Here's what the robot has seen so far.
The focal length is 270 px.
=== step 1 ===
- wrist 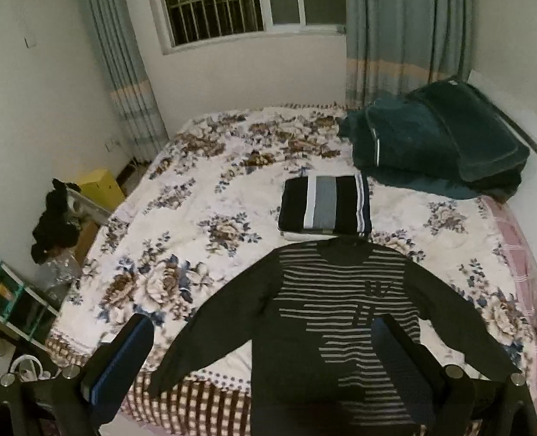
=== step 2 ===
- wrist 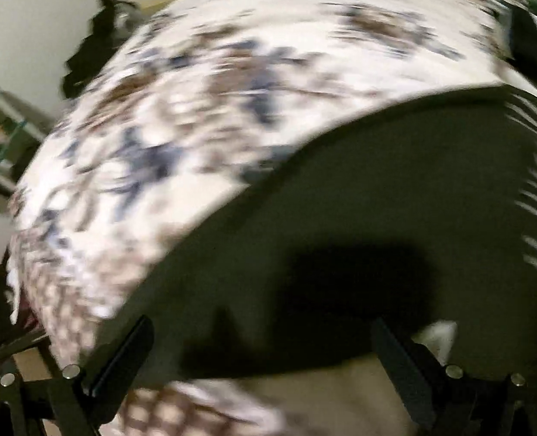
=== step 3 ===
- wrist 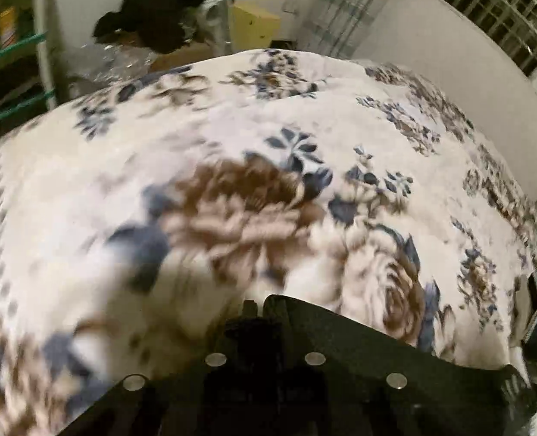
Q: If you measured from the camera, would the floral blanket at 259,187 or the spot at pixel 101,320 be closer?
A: spot at pixel 101,320
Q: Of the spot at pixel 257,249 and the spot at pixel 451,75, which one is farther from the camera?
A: spot at pixel 451,75
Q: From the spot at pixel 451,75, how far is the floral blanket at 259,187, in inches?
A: 66.2
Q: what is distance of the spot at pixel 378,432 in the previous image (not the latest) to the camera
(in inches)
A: 5.1
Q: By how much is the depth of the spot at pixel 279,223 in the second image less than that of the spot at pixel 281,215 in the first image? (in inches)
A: 27.5
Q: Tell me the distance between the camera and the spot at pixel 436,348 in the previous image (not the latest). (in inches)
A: 5.5
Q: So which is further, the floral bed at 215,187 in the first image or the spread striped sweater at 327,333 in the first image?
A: floral bed
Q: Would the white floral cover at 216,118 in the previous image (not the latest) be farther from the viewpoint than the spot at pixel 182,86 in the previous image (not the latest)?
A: no
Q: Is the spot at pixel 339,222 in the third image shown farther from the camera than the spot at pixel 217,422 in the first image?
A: no
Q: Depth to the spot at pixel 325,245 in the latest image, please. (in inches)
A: 11.3
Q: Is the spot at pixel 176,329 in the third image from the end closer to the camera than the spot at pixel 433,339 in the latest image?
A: no
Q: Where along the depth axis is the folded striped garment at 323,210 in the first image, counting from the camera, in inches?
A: 34.4
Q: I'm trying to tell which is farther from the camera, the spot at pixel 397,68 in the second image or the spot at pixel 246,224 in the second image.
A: spot at pixel 397,68 in the second image
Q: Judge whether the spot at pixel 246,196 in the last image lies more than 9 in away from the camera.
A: yes
